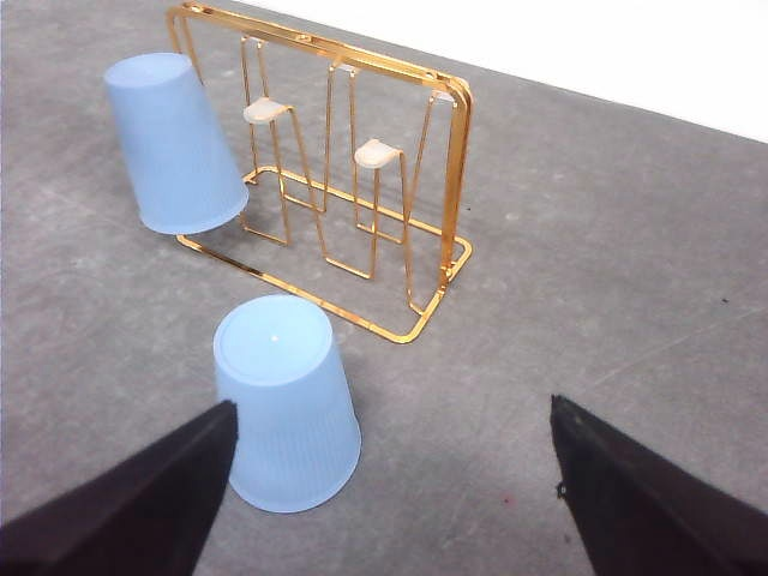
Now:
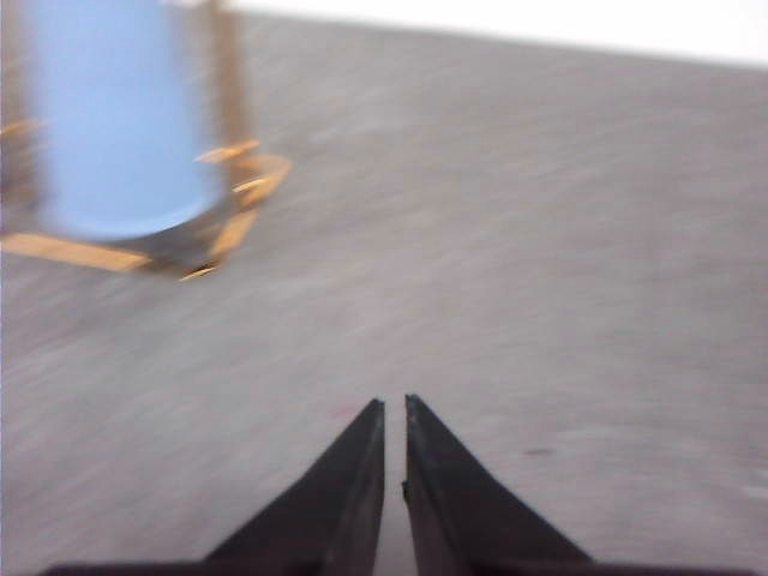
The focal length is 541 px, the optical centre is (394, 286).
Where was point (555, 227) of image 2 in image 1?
[719, 362]
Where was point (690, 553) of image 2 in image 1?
out of view
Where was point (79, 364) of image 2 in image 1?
hidden
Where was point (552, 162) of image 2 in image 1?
[732, 285]
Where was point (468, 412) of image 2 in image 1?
hidden
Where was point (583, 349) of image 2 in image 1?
hidden
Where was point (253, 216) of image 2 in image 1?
[449, 292]
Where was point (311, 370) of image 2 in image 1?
[480, 453]
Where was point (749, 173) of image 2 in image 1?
out of view
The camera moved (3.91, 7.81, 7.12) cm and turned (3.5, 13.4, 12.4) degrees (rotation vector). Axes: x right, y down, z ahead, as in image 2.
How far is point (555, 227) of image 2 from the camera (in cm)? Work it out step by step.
Match in image 1: (719, 362)
Lens distortion: small
Corrected for the turn = (719, 362) rotated by (-3.5, -13.4, -12.4) degrees = (579, 334)
Parallax in y = 334 − 227 = 107 px
Pixels from centre = 334 − 286 = 48 px
Depth = (focal length × move down − pixels from centre × move ahead) ÷ parallax = (541 × 7.81 − 48 × 7.12) ÷ 107 = (4225.21 − 341.76) ÷ 107 = 3883.45 ÷ 107 = 36.3 cm
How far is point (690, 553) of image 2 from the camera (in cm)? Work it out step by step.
Match in image 1: out of view, so can't triangulate
Depth by eye ≈ 20.9 cm
